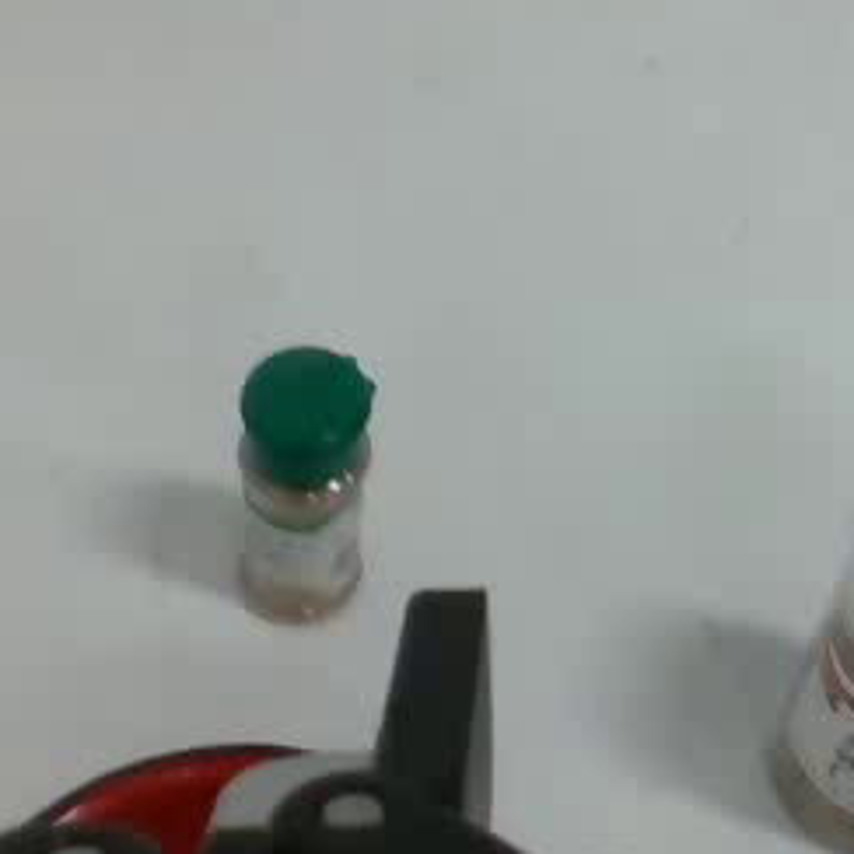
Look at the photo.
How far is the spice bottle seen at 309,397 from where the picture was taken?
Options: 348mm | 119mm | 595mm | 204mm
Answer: 595mm
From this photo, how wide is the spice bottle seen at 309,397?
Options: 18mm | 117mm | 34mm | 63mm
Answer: 34mm
